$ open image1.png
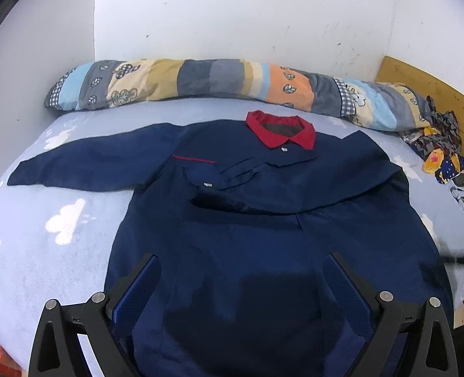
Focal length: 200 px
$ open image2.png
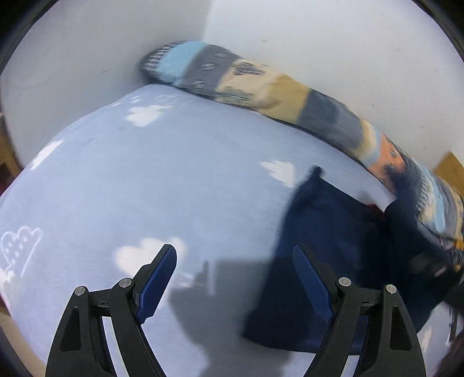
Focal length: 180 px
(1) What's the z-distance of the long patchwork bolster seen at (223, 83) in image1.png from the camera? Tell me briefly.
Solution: Looks like 60.0 centimetres.
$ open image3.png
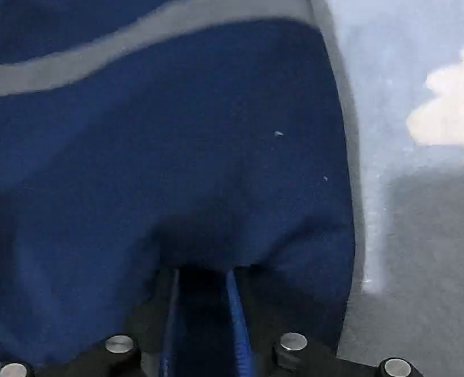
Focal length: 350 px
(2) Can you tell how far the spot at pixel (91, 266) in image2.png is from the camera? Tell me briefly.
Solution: About 15.6 centimetres from the camera.
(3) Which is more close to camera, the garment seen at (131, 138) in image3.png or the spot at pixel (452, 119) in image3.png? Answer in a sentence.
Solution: The garment seen at (131, 138) in image3.png sits closer.
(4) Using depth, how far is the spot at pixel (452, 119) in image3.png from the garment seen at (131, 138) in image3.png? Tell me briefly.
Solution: About 16.2 centimetres, straight-line.
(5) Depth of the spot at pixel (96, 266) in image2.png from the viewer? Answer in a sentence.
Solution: It's 15.9 centimetres away.
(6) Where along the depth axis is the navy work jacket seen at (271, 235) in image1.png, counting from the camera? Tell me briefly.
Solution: 25.4 centimetres from the camera.
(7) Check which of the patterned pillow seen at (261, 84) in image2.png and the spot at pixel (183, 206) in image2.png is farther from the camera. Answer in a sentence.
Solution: The more distant is the patterned pillow seen at (261, 84) in image2.png.
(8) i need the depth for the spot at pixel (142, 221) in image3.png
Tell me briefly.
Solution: Maybe 11.9 centimetres.
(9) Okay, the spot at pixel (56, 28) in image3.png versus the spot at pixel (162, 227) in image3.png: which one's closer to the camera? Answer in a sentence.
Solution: The spot at pixel (162, 227) in image3.png is closer.
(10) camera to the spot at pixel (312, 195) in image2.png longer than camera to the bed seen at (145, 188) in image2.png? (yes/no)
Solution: Yes.
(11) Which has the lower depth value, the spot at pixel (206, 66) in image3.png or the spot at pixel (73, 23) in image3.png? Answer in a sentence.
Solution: It looks like the spot at pixel (206, 66) in image3.png is nearer.
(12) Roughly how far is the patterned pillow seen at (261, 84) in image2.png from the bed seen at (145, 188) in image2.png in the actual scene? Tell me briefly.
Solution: Estimated: 45.4 centimetres.
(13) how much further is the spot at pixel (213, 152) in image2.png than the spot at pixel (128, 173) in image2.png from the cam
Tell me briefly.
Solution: 8.2 centimetres more distance.
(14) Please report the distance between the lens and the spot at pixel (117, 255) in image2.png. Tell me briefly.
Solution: Close to 17.8 centimetres.
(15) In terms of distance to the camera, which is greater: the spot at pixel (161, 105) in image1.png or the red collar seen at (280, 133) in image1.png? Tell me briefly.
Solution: The spot at pixel (161, 105) in image1.png.
